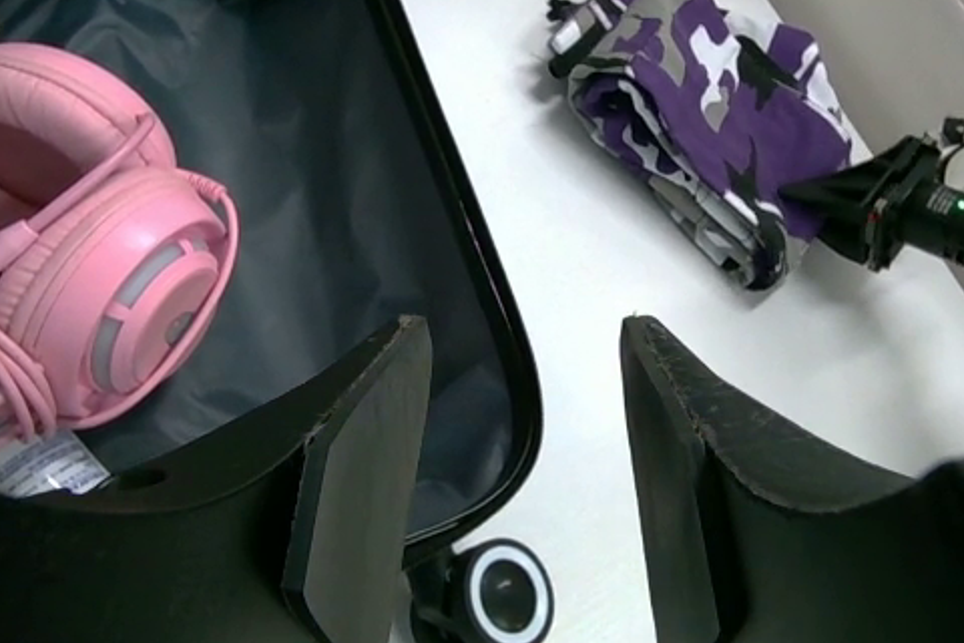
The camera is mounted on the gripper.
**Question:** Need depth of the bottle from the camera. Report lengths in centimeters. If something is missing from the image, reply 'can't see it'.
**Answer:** can't see it

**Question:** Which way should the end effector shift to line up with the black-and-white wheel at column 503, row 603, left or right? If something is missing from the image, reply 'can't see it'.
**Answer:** I'd say left.

